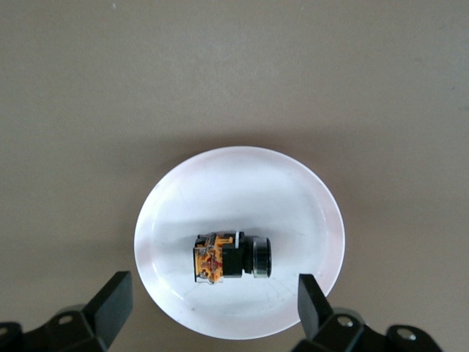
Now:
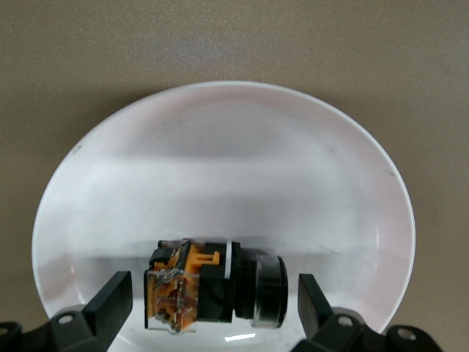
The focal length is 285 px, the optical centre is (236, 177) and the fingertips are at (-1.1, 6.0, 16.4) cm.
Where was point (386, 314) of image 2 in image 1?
[335, 269]
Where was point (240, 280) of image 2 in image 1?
[244, 249]
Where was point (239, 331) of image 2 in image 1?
[248, 281]
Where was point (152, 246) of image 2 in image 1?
[194, 237]
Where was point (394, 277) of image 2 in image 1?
[336, 246]
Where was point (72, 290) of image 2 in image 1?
[152, 265]
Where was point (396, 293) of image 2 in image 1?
[339, 256]
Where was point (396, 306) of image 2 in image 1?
[340, 265]
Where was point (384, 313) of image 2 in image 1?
[334, 269]
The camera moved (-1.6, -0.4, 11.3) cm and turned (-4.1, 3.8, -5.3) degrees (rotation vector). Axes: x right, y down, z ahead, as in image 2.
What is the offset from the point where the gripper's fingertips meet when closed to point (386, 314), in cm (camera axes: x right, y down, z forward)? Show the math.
Same point in image 1: (335, 269)
Lens distortion: small
With the camera's turn undone = (335, 269) rotated by (4.1, -3.8, 5.3) degrees = (305, 253)
Disparity in x = 305 - 386 = -81 px
Pixels from centre = 305 - 236 = 69 px
Depth = (focal length * move right - pixels from centre * move ahead) / disparity = (285 * (-1.6) - 69 * 11.3) / (-81) = (-456 - 779.7) / (-81) = -1235.7 / (-81) = 15.3 cm
Right of the camera ≈ 8.2 cm
Down from the camera ≈ 7.5 cm
From the fingertips = (right, down, depth) - fingertips = (8.2, 7.5, 15.3) - (-1.1, 6.0, 16.4) = (9.3, 1.5, -1.1) cm
Is that point where the fingertips would close? no
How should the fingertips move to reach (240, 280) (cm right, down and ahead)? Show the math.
Same point in image 1: (244, 249)
Lens distortion: small
With the camera's turn undone = (244, 249) rotated by (4.1, -3.8, 5.3) degrees = (219, 227)
Disparity in y = 227 - 280 = -53 px
Pixels from centre = 227 - 177 = 50 px
Depth = (focal length * move down - pixels from centre * move ahead) / disparity = (285 * (-0.4) - 50 * 11.3) / (-53) = (-114 - 565) / (-53) = -679 / (-53) = 12.8 cm
Right of the camera = (x - centre x) * depth / focal length = (240 - 236) * 12.8 / 285 = 0.2 cm
Down from the camera = (y - centre y) * depth / focal length = (280 - 177) * 12.8 / 285 = 4.6 cm
From the fingertips = (right, down, depth) - fingertips = (0.2, 4.6, 12.8) - (-1.1, 6.0, 16.4) = (1.3, -1.4, -3.6) cm
Is that point where the fingertips would close? maybe
